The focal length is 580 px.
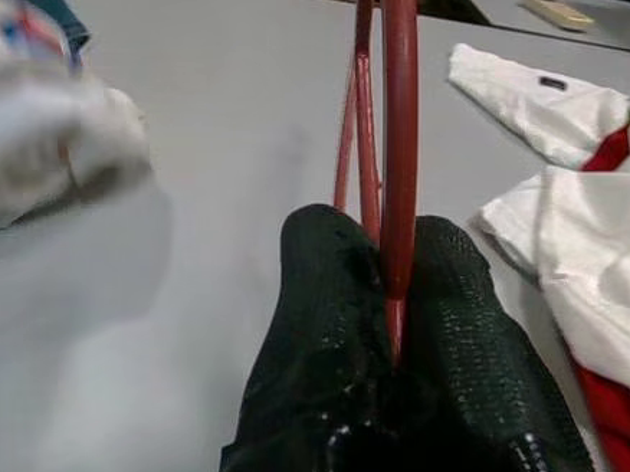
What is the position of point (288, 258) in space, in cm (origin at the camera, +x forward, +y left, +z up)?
(7.8, 0.4, -0.3)

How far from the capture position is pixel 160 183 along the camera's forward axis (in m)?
0.361

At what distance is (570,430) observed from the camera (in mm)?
62

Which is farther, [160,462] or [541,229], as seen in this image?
[541,229]

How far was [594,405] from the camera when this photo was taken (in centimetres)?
26.5

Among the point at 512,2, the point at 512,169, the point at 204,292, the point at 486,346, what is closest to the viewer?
the point at 486,346

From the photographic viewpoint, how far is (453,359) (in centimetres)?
6.3

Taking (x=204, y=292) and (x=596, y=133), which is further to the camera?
(x=596, y=133)

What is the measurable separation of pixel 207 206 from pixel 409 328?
0.293 meters

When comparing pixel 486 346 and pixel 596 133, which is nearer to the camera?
pixel 486 346

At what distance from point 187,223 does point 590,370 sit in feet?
0.720

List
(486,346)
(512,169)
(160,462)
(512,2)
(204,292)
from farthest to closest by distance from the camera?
(512,2)
(512,169)
(204,292)
(160,462)
(486,346)

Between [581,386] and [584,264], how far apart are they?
6.8 centimetres

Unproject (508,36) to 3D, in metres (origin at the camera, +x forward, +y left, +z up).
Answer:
(0.736, -0.251, 0.259)

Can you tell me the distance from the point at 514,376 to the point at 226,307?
0.786ft

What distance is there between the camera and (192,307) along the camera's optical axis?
0.944ft

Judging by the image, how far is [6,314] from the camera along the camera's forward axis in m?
0.265

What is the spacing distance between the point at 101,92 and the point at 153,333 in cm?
13.4

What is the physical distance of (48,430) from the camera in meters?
0.229

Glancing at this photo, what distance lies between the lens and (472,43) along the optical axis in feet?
2.232

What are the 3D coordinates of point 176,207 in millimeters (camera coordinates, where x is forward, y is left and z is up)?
(345, 81, 17)

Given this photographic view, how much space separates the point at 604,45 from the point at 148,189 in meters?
0.689

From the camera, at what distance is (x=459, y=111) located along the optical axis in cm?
51.9
